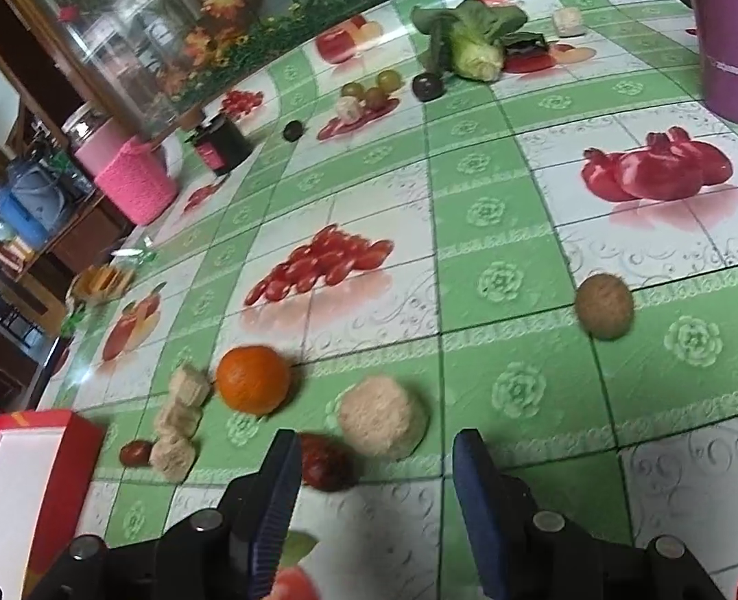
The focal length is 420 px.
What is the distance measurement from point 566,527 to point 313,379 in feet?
0.441

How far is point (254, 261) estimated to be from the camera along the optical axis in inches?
11.02

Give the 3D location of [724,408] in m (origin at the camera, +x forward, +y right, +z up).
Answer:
(0.094, 0.112, -0.031)

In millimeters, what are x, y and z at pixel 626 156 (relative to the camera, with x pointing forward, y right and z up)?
(186, 136, 80)

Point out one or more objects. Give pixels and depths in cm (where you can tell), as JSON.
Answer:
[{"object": "purple bottle", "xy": [735, 7]}, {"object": "brown kiwi", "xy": [603, 306], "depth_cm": 12.3}]

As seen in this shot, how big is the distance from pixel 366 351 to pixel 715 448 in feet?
0.465

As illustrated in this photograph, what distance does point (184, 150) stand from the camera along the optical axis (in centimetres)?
59.9

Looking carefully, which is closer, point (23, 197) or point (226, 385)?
point (226, 385)

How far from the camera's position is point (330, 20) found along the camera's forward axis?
3.508 feet

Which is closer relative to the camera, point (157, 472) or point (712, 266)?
point (712, 266)

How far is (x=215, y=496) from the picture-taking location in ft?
0.541

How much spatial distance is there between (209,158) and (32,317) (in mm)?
2254

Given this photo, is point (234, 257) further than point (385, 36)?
No

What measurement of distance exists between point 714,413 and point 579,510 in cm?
5.4

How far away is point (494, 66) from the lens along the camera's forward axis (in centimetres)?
29.9

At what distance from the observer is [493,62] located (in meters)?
0.298

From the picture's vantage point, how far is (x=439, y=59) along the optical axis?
1.059 feet

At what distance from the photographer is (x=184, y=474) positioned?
0.180m
